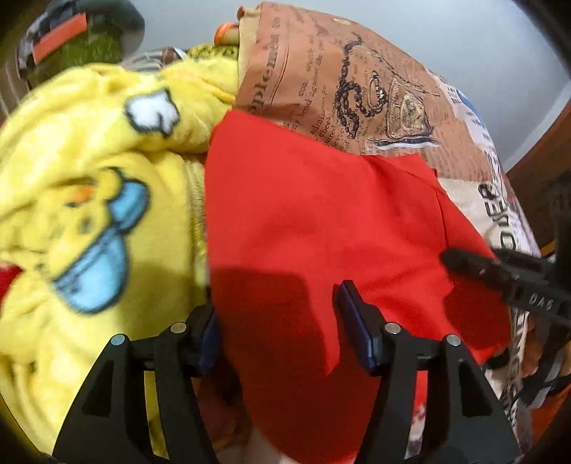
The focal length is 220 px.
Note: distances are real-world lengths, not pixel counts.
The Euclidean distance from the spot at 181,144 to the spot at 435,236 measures 20.4 cm.
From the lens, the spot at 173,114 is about 11.5 cm away.
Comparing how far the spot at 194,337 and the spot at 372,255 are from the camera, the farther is the spot at 372,255.
